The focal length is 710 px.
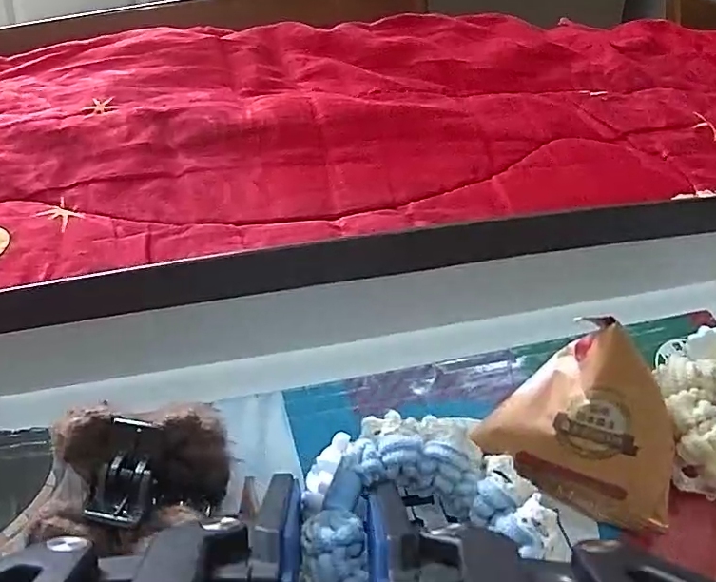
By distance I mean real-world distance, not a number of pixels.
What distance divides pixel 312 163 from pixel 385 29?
17.3 centimetres

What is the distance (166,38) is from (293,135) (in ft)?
0.449

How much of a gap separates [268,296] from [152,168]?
13.5 cm

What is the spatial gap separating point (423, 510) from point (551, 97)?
30.3cm

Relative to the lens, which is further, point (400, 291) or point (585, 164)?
point (585, 164)

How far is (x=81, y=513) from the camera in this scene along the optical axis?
13.6 cm

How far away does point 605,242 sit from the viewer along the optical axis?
0.767 feet

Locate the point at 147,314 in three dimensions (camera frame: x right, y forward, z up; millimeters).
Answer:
(-60, 198, -6)

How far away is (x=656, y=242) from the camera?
0.240 m

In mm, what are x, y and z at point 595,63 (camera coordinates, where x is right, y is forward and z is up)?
(158, 434, 152)

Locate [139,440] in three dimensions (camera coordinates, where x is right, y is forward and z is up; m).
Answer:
(-0.049, 0.150, -0.033)

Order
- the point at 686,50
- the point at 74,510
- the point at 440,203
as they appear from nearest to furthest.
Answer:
the point at 74,510 → the point at 440,203 → the point at 686,50

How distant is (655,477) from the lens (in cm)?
15.9

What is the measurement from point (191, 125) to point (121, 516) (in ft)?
0.761

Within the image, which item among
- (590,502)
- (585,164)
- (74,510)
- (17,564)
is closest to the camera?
(17,564)

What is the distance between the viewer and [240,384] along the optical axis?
0.662 feet

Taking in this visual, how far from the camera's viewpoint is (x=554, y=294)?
0.232 metres

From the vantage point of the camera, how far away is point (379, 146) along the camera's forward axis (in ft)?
1.078

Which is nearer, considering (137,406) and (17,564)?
(17,564)

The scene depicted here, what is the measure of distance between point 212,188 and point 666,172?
22.2 cm

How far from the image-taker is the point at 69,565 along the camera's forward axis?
0.271ft

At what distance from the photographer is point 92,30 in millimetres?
496
